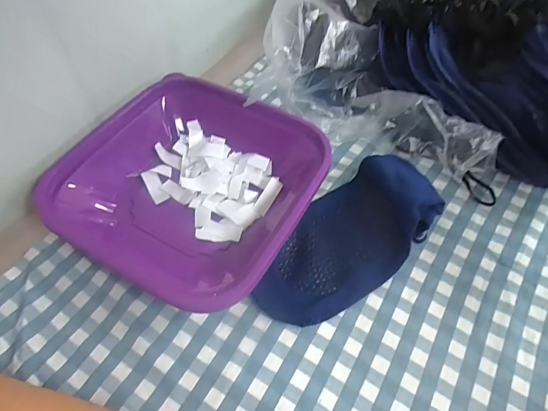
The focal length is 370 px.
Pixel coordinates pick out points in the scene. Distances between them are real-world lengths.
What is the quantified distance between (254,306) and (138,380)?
0.09 metres

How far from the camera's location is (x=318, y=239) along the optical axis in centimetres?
29.7

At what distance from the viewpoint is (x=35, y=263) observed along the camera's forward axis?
0.29m

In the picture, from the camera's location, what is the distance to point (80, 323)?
0.26 m

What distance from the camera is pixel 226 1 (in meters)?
0.41

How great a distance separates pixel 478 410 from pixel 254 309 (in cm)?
15.5

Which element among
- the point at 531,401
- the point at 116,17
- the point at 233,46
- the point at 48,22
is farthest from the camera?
the point at 233,46

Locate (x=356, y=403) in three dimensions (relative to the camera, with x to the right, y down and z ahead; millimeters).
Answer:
(52, 124, 233)

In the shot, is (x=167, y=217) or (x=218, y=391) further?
(x=167, y=217)

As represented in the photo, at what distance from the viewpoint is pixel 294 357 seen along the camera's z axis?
24.9 centimetres

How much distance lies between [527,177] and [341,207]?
0.17 m

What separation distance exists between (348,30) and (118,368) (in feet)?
1.07

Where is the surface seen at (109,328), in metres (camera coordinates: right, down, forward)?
(-0.116, 0.086, 0.261)

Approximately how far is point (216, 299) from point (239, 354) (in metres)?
0.04

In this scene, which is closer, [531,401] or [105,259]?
[531,401]

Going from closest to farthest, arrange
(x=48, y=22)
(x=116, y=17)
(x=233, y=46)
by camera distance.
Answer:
(x=48, y=22), (x=116, y=17), (x=233, y=46)

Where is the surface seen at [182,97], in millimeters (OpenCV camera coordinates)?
(-84, -100, 343)

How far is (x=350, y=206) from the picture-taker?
1.018 feet

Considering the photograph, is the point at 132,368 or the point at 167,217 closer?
the point at 132,368

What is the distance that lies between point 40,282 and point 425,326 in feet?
0.93

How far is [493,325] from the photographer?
0.26 meters

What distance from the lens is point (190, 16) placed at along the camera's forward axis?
0.38m

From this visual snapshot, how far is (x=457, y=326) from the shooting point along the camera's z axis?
10.22 inches
